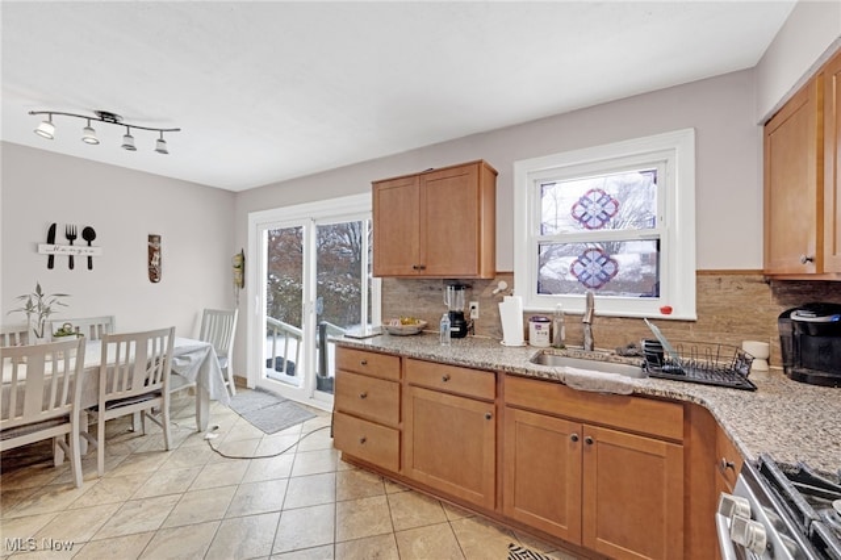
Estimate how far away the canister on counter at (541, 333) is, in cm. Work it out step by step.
Opposite edges: (540, 315), (540, 347)
Physical size ≈ 20.5 cm
Size in pixels = 347 - 315 = 32 px
Focal length ≈ 350 px
Depth = focal length * physical size / size in pixels = 350 * 20.5 / 32 = 224.2 cm
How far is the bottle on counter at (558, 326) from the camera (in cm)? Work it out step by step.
Opposite edges: (559, 303), (559, 348)
Physical size ≈ 28.7 cm
Size in pixels = 348 - 303 = 45 px
Depth = focal length * physical size / size in pixels = 350 * 28.7 / 45 = 223.2 cm
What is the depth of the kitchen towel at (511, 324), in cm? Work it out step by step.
Opposite edges: (509, 295), (513, 346)
Physical size ≈ 33.7 cm
Size in pixels = sqrt((513 - 509)^2 + (346 - 295)^2) = 51 px
Depth = focal length * physical size / size in pixels = 350 * 33.7 / 51 = 231.3 cm
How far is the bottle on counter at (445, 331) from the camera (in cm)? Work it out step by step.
Opposite edges: (445, 312), (445, 345)
Physical size ≈ 22.3 cm
Size in pixels = 345 - 312 = 33 px
Depth = focal length * physical size / size in pixels = 350 * 22.3 / 33 = 236.5 cm
